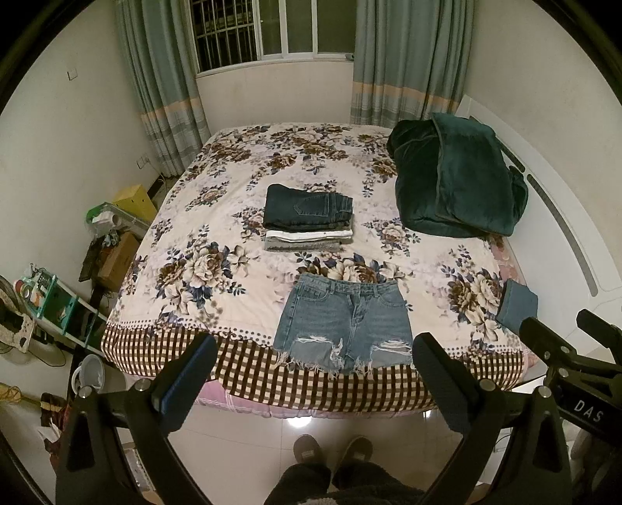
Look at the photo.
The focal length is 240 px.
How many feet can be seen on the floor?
Two feet.

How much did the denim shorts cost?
The photo doesn't show what the shorts cost, so I can't tell.

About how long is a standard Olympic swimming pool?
An Olympic swimming pool is 50 metres long.

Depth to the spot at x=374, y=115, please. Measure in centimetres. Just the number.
154.2

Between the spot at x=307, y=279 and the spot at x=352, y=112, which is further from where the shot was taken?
spot at x=352, y=112

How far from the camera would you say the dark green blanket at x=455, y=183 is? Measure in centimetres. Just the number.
78.7

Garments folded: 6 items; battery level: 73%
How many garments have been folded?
6 items.

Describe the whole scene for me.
This is a bedroom seen from above the foot of a bed that has a floral cover with a brown checked border. Denim shorts, a stack of folded clothes and a dark green blanket lie on the bed, with a curtained window behind it and assorted household items along the left wall. Black gripper arms reach in from the bottom, and a person's feet are visible on the tiled floor.

